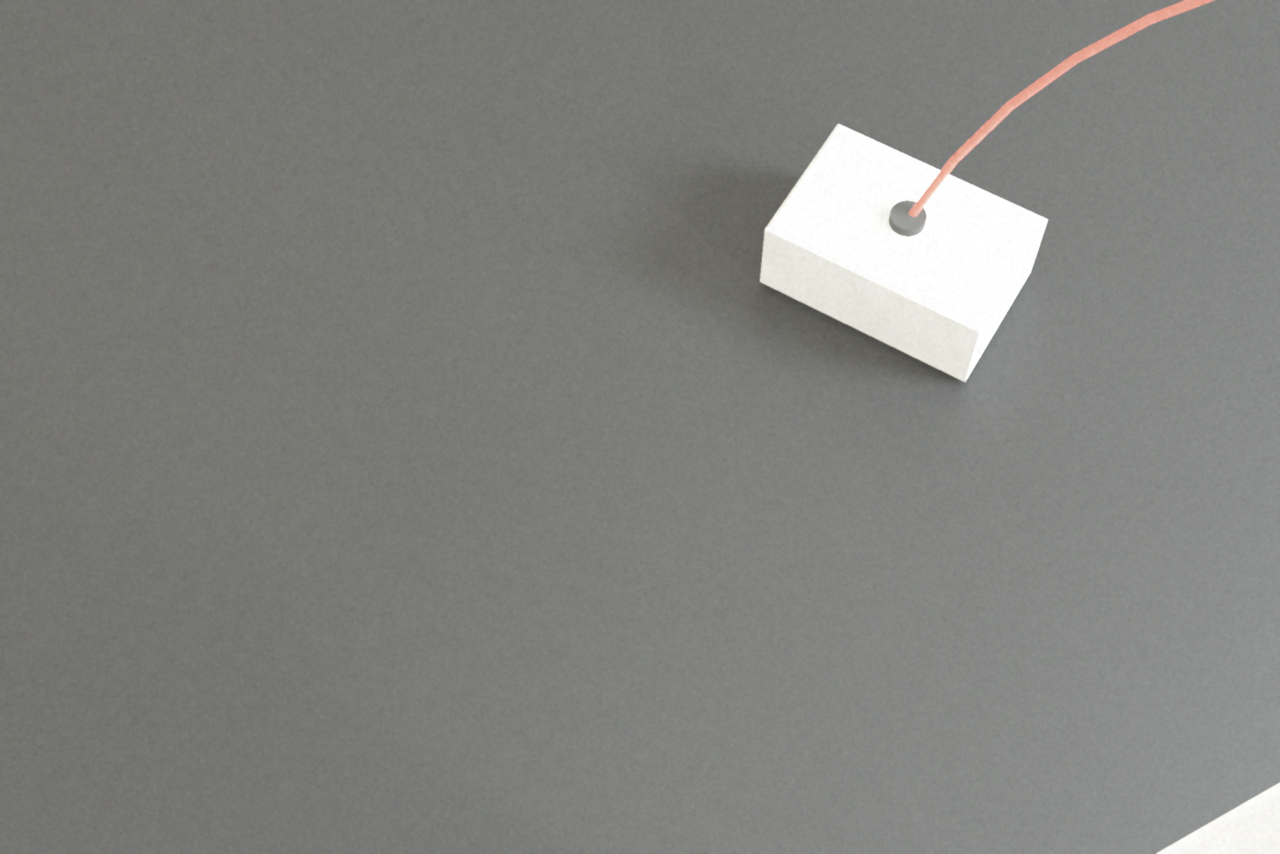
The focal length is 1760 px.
**Can you estimate how far the spot at x=104, y=3 is from the spot at x=1228, y=699 in cm?**
63.0 cm

**How far away from the viewer does the spot at x=789, y=787 sit in cm?**
69.2 cm

**Say the depth of the spot at x=708, y=667. (Unit: cm)**
71.6 cm

